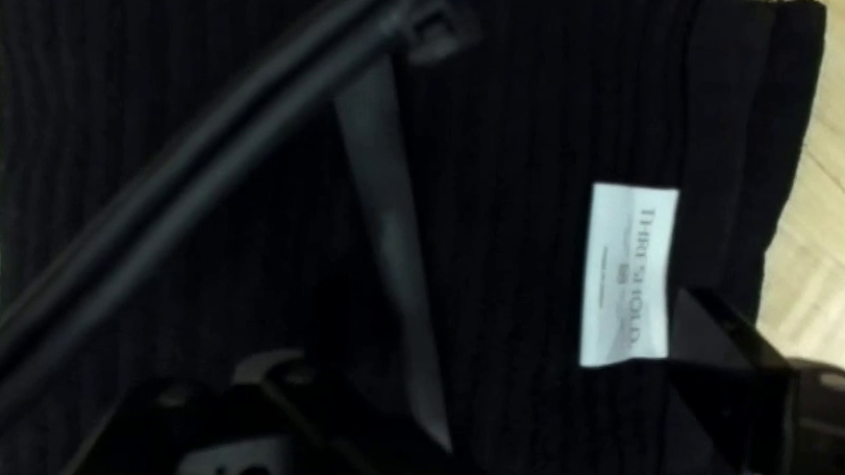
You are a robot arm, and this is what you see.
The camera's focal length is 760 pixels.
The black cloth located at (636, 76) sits 16.8 centimetres from the camera.
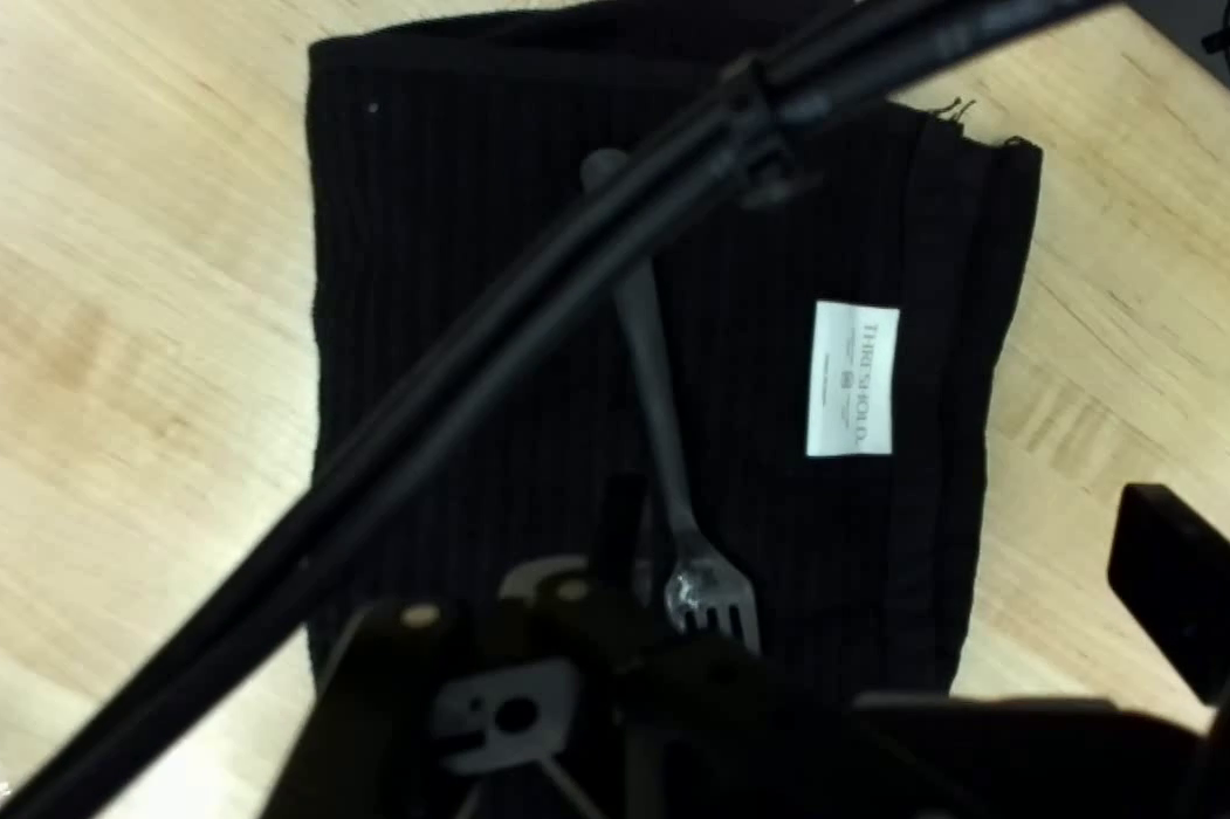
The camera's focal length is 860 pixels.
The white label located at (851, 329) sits 22.2 centimetres from the camera.
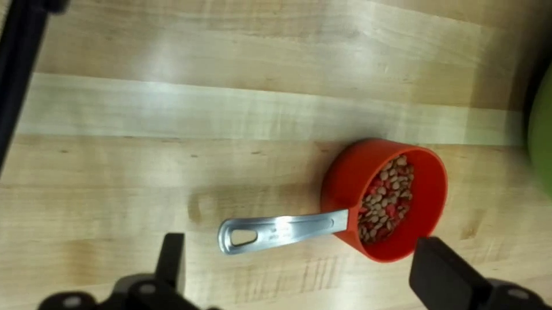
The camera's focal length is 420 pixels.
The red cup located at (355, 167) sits 24.0 centimetres from the camera.
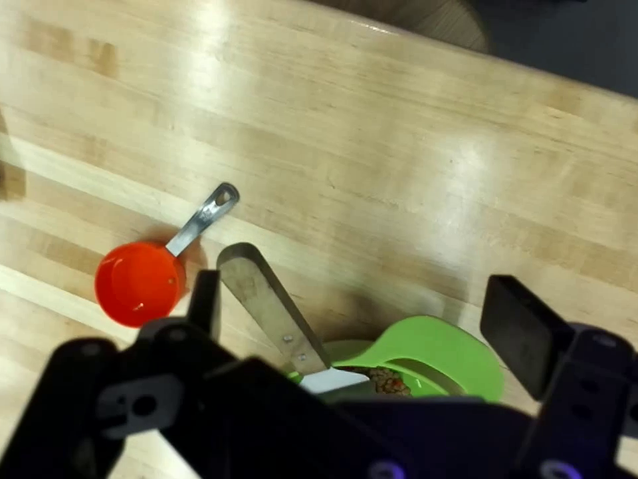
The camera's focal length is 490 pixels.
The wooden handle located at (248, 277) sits 28.0 centimetres from the camera.
